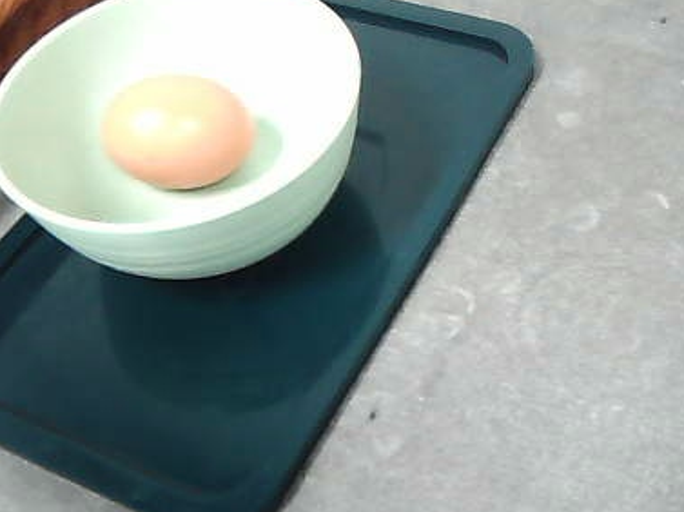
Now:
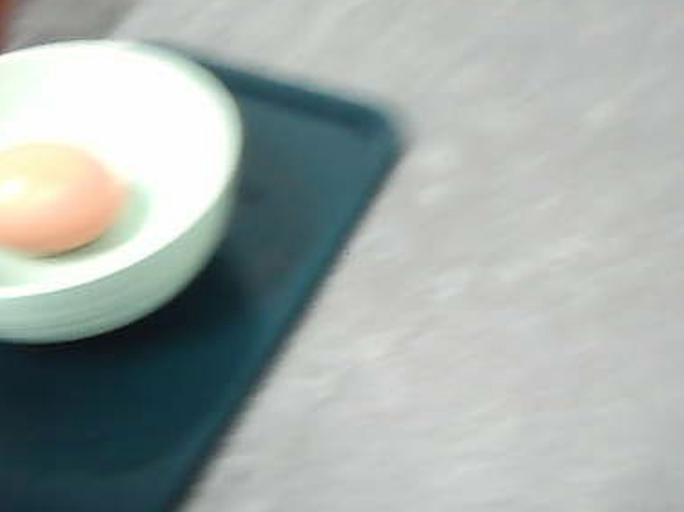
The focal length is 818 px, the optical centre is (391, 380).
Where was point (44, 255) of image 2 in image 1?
[183, 188]
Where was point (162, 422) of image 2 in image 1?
[297, 358]
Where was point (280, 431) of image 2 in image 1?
[413, 368]
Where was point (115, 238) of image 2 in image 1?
[249, 172]
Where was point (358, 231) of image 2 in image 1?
[490, 160]
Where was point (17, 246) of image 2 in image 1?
[156, 179]
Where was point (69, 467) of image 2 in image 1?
[210, 401]
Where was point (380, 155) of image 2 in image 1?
[514, 78]
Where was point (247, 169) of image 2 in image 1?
[375, 99]
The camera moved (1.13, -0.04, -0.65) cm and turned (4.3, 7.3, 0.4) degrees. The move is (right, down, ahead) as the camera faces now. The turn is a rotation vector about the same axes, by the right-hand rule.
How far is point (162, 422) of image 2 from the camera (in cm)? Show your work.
In image 1: (297, 358)
Lens distortion: small
Without the rotation = (297, 358) rotated by (-4.3, -7.3, -0.4) degrees = (189, 421)
Disparity in x = 189 - 162 = 27 px
Pixels from centre = 189 - 391 = -202 px
Depth = (focal length · move right - pixels from centre · move ahead) / disparity = (818 · 1.13 - (-202) · (-0.65)) / 27 = (924.34 - 131.3) / 27 = 793.04 / 27 = 29.4 cm
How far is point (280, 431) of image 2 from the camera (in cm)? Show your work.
In image 1: (413, 368)
Lens distortion: small
Without the rotation = (413, 368) rotated by (-4.3, -7.3, -0.4) degrees = (309, 430)
Disparity in x = 309 - 280 = 29 px
Pixels from centre = 309 - 391 = -82 px
Depth = (focal length · move right - pixels from centre · move ahead) / disparity = (818 · 1.13 - (-82) · (-0.65)) / 29 = (924.34 - 53.3) / 29 = 871.04 / 29 = 30.0 cm
